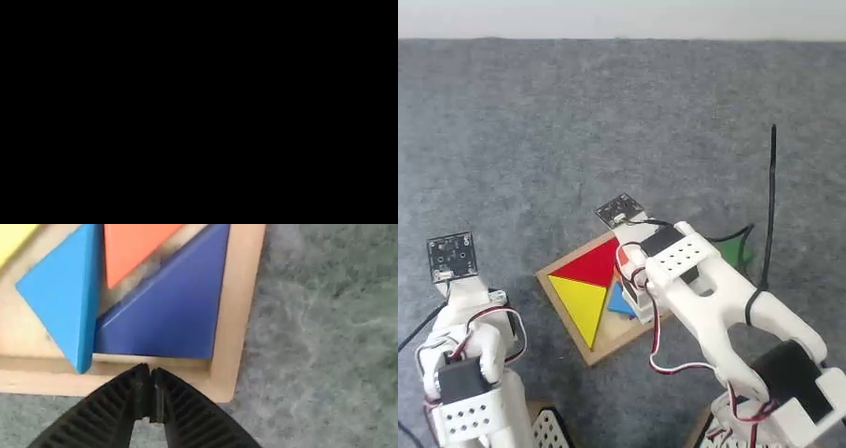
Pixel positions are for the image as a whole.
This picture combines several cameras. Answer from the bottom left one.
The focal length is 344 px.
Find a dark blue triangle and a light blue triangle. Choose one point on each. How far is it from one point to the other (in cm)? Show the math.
Dark blue triangle: at (172, 310), depth ≈ 11.8 cm
Light blue triangle: at (70, 291), depth ≈ 10.9 cm
Offset in the image plane ≈ 3.3 cm
Depth offset = 11.8 - 10.9 = 0.9 cm
Straight-line distance = √(offset in the image plane² + depth offset²) = √(3.3² + 0.9²) = 3.4 cm
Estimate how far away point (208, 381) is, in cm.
13.1
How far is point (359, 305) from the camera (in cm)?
12.0
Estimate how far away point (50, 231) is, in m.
0.110
